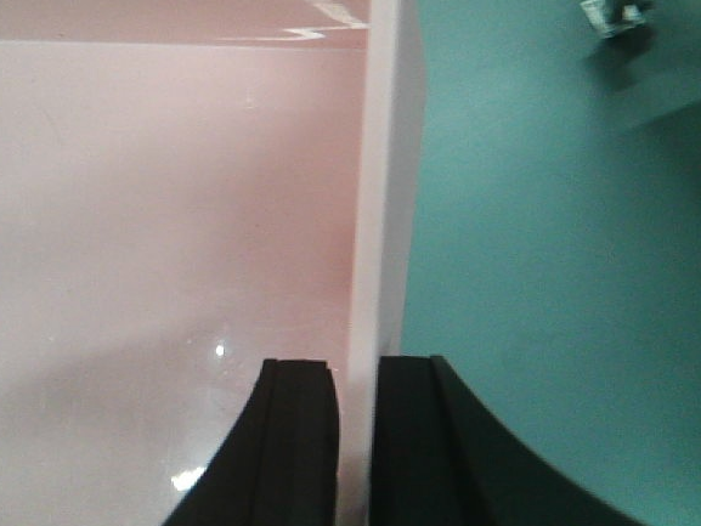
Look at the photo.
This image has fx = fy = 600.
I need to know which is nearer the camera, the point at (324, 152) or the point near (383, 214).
the point near (383, 214)
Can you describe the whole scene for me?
A pale, thin wall or edge runs from the top to the bottom of the view, with black gripper fingers on either side of it near the bottom. To its left is a shiny pinkish surface with bright reflections, and to its right is a blurry teal surface. A small, blurry dark and silvery object sits near the top right corner.
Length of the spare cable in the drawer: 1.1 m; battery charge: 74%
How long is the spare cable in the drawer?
The spare cable in the drawer is 1.1 m long.
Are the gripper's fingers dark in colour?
Yes, the gripper's fingers are black.
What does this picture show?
It shows a close view of two black gripper fingers at a thin pale upright edge, with a glossy pinkish surface on the left and a teal surface on the right.
